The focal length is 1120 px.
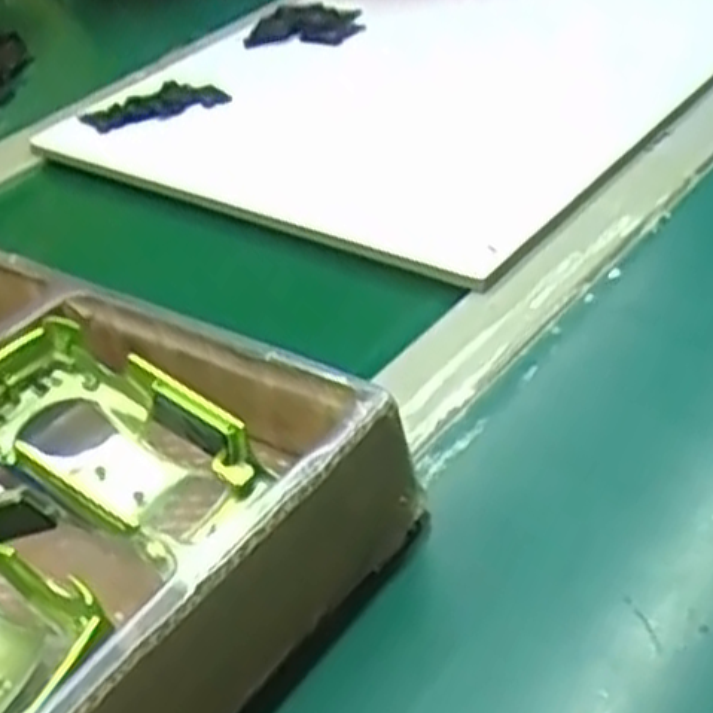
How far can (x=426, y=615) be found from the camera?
0.35 m

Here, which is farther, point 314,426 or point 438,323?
point 438,323

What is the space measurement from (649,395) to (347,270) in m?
0.16

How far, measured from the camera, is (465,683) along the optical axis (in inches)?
12.95

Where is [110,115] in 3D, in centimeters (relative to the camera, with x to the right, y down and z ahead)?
(-14.3, -14.0, 65.6)

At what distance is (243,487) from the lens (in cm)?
38.4

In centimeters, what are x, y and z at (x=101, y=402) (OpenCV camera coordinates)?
(-9.2, 1.7, 41.4)

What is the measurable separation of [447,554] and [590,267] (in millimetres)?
172

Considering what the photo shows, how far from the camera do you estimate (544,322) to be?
1.500 feet

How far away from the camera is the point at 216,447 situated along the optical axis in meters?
0.39

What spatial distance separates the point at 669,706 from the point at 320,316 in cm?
27.5

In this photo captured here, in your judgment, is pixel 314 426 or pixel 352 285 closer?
pixel 314 426

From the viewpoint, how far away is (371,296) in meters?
0.52

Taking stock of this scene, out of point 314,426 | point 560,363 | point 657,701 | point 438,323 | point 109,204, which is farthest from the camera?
point 109,204

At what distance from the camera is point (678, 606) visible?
0.34 meters

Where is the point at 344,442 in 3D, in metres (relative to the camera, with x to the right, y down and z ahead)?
(-0.003, 0.026, 0.338)

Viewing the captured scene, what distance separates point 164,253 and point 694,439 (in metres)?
0.31

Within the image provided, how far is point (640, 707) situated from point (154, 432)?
0.633ft

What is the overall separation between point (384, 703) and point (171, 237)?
0.33m

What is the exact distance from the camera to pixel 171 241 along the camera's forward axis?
0.59m

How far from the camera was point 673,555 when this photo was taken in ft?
1.16

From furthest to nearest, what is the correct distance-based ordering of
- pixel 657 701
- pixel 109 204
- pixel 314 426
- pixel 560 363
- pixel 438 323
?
pixel 109 204 > pixel 438 323 > pixel 560 363 > pixel 314 426 > pixel 657 701

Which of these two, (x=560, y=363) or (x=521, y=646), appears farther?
(x=560, y=363)
